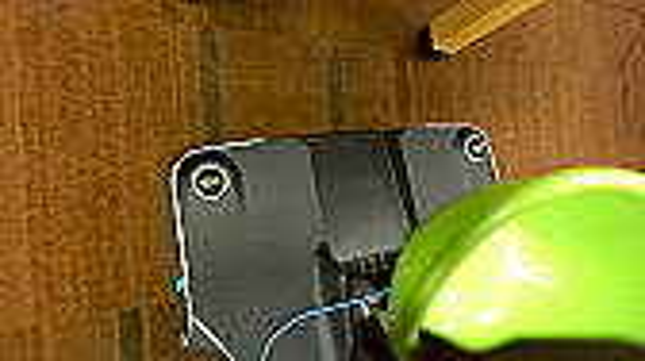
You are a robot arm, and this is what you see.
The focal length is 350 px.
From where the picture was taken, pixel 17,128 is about 68.3 centimeters away.
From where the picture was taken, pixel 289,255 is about 56.4 centimeters away.
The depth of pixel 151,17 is 77.6 centimeters.
